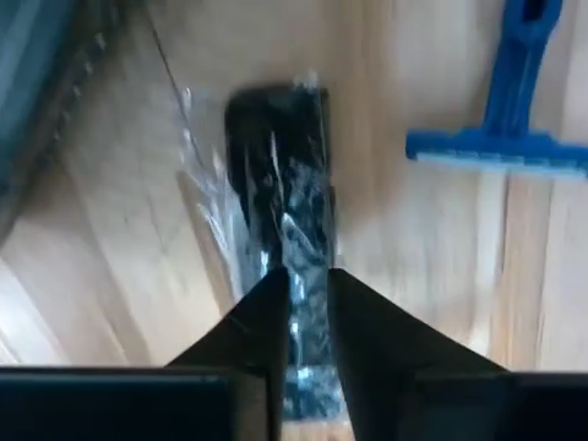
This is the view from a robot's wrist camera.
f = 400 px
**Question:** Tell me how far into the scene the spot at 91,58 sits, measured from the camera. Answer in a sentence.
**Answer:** The spot at 91,58 sits 0.092 m from the camera.

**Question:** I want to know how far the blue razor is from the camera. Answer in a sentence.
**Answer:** Along the camera's viewing axis, the blue razor is 0.091 m out.

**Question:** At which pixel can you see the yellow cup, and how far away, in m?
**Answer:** The camera can't see the yellow cup from here.

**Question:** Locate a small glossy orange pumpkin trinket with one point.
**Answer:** This image doesn't seem to have a small glossy orange pumpkin trinket in it.

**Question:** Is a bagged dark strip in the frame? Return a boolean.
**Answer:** true

